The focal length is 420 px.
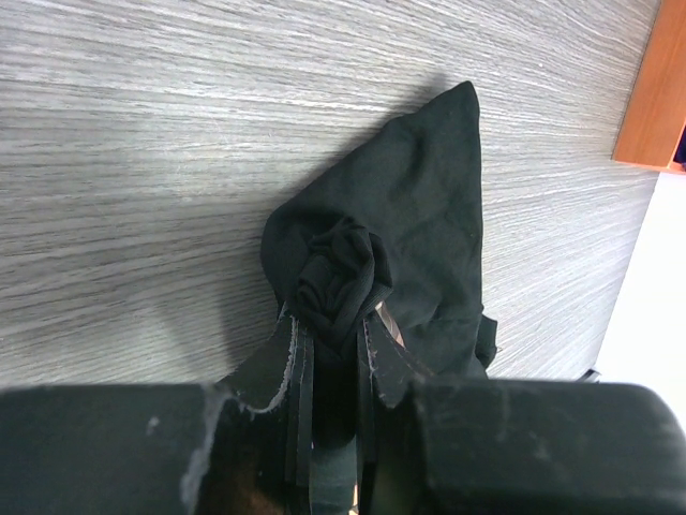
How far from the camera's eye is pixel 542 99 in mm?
283

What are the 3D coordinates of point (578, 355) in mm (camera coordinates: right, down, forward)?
(319, 131, 569)

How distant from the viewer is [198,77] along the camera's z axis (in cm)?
13.1

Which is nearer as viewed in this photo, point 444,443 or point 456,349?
point 444,443

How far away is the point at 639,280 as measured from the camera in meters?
0.625

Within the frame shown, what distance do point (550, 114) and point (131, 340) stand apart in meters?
0.299

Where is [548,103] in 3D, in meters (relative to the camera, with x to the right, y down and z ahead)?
(0.142, -0.109, 0.290)

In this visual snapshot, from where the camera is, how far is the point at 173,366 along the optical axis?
157mm

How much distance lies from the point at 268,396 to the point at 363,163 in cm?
12.6

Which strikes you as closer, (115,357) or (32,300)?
(32,300)

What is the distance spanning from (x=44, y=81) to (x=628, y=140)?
0.461 metres

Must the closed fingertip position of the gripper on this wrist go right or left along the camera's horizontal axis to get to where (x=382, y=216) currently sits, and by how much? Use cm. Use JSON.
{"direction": "right", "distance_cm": 2.0}

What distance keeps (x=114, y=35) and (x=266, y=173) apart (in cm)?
6.3

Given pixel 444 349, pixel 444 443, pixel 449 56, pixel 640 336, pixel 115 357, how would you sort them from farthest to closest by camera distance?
1. pixel 640 336
2. pixel 444 349
3. pixel 449 56
4. pixel 115 357
5. pixel 444 443

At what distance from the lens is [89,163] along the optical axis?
4.65 inches

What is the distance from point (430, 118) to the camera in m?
0.195

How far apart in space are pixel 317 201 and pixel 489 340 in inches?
7.54

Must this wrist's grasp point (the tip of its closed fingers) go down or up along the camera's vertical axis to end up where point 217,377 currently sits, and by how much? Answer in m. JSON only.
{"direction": "down", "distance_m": 0.030}

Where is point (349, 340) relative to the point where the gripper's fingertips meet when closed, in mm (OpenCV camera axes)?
(5, 5, -28)

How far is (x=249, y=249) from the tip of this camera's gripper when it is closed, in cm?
4.2

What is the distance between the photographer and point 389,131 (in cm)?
18.7

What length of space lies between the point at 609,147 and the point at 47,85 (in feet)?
1.462

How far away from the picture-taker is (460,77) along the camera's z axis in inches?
8.55

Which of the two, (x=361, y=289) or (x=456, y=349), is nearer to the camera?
(x=361, y=289)

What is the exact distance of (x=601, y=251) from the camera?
1.613 feet

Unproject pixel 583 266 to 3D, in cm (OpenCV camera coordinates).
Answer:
(26.4, 0.8, 46.1)

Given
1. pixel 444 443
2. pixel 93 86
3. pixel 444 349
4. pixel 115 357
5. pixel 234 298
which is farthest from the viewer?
pixel 444 349
